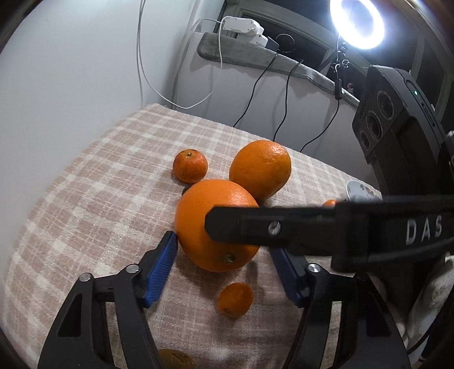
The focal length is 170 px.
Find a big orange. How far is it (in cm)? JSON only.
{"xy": [260, 167], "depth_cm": 16.0}
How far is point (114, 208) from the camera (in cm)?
14.0
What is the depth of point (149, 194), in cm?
16.6
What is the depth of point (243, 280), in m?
0.130
